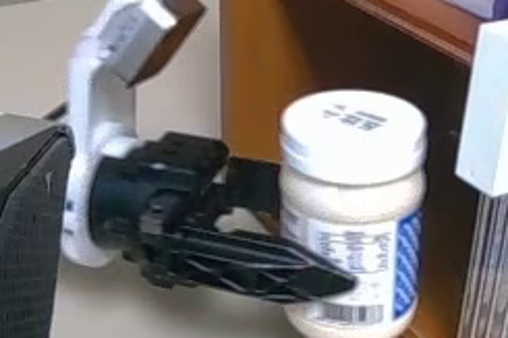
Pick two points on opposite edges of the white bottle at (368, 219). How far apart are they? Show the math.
True size ≈ 5.3 cm
Edges: (283, 219), (419, 219)
Size in the image = 419 - 283 = 136 px
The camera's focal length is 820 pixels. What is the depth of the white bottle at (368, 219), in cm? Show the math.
Depth = focal length × true size / size in the image = 820 × 5.3 / 136 = 32.0 cm
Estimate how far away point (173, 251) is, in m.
0.32
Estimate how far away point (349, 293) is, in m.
0.31
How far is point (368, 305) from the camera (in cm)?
31.9
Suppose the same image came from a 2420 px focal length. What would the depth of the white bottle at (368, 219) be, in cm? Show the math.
Depth = focal length × true size / size in the image = 2420 × 5.3 / 136 = 94.3 cm
